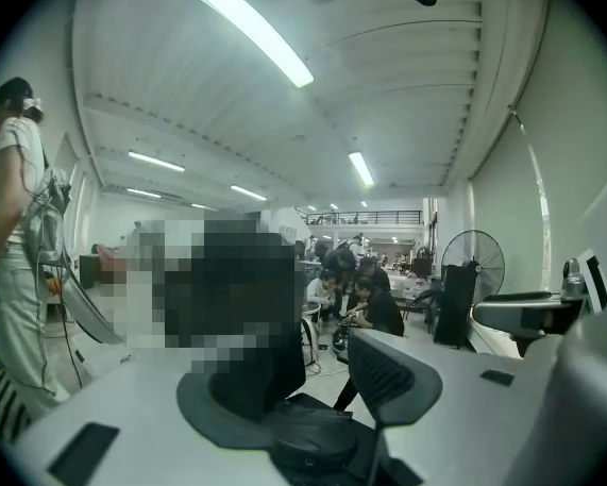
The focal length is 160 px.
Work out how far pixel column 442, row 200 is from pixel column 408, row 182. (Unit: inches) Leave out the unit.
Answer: 48
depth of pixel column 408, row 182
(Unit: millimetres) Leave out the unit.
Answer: 3477
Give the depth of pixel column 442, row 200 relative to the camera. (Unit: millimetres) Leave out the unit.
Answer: 3520
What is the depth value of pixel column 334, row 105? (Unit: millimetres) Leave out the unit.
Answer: 1737
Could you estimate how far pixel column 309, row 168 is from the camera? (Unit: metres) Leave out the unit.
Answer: 3.55
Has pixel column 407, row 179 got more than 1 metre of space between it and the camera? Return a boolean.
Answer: true
